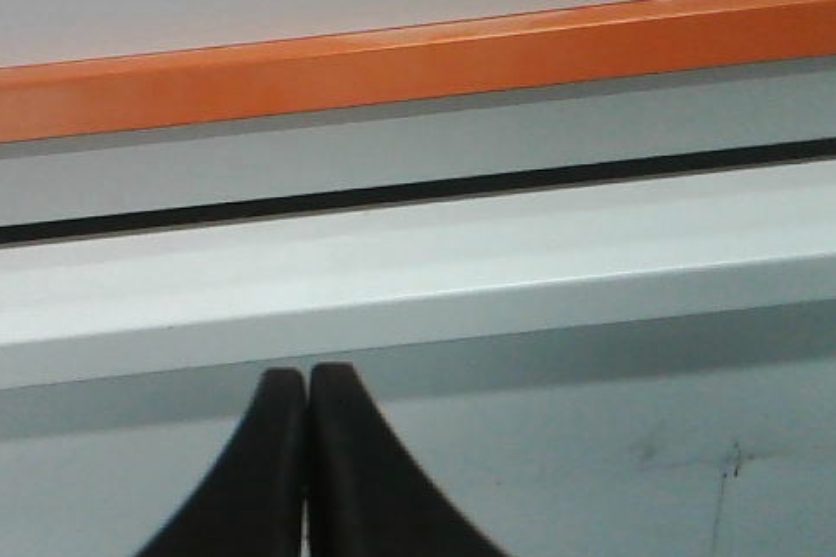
The fingertips will meet the orange bar after a gripper-frame move of 0 inches to the right, 0 inches up and 7 inches forward.
From the end effector fingertips to the white ledge it is 7 inches.
